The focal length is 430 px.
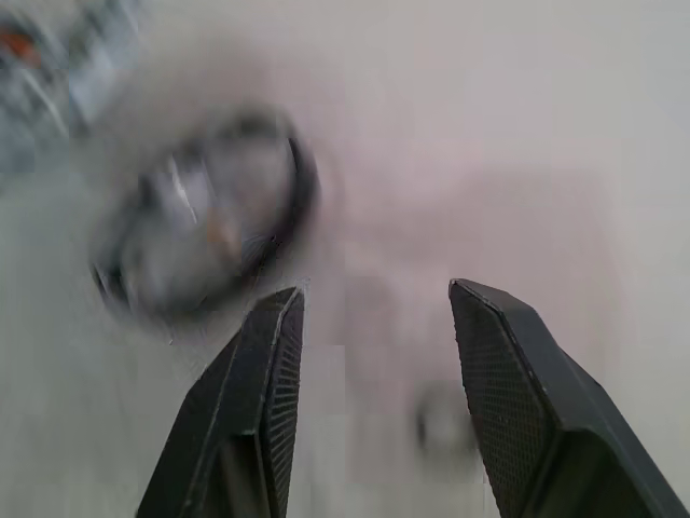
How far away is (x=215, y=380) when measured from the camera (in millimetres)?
68

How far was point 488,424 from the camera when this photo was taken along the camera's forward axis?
7.6 centimetres

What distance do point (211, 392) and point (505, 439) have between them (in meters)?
0.048

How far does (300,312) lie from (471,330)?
1.37 inches

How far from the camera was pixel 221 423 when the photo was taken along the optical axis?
0.198 ft

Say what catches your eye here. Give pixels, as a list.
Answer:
- rotor (206, 227)

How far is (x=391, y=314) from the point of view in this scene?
12.1 centimetres

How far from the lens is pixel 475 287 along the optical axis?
93mm

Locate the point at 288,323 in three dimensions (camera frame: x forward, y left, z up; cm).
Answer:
(7.9, 1.0, -1.2)

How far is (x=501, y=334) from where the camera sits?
0.072m

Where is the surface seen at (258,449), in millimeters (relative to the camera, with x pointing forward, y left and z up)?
(60, 12, -27)

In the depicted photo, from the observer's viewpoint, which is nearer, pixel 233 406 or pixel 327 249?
pixel 233 406

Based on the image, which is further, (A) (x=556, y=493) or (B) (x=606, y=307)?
(B) (x=606, y=307)

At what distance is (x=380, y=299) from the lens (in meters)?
0.125

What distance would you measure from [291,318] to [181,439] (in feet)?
0.096

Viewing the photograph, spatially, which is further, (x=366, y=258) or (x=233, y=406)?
(x=366, y=258)

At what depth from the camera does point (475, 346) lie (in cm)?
8.1

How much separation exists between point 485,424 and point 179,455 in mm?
53
